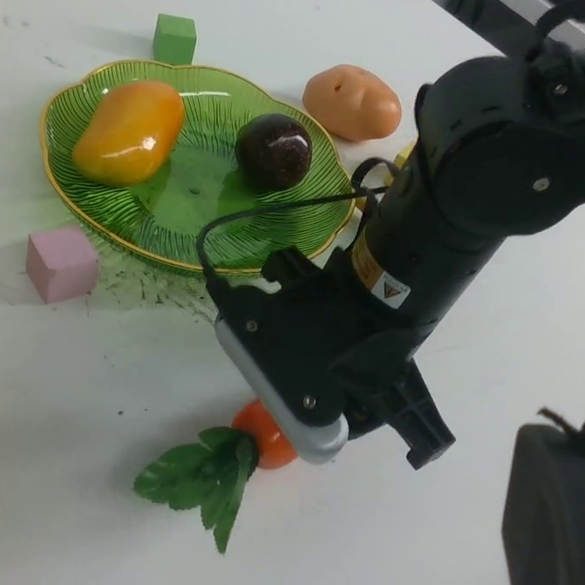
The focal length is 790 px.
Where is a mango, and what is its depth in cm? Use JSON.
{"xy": [126, 143], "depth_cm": 58.1}
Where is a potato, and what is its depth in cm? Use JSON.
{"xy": [350, 102], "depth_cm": 70.7}
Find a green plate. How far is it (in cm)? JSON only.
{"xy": [149, 215], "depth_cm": 59.0}
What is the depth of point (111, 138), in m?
0.579
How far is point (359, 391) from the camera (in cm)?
37.1
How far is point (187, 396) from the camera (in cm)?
51.8
